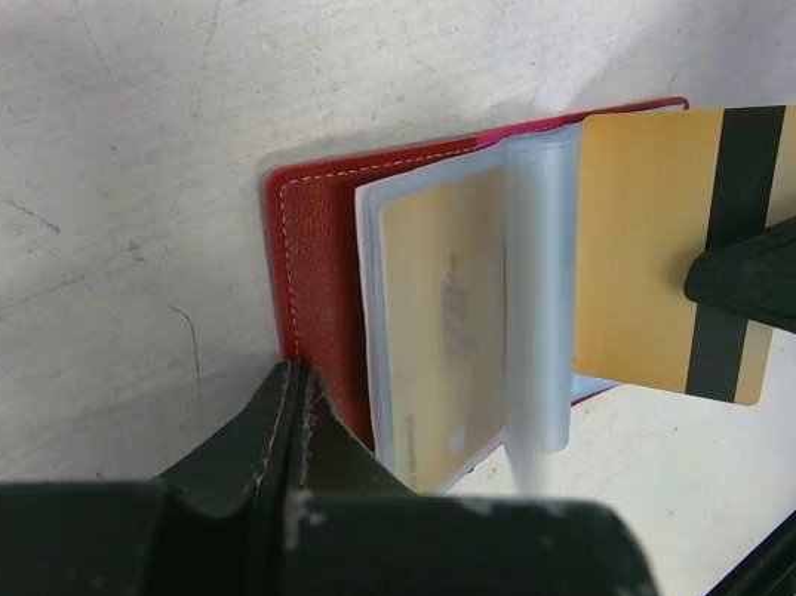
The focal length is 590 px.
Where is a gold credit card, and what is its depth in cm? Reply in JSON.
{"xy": [675, 184], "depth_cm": 16.0}
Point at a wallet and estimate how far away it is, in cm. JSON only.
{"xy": [310, 196], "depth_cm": 13.8}
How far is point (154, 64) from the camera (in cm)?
11.6
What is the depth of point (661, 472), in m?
0.269
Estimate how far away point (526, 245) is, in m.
0.171
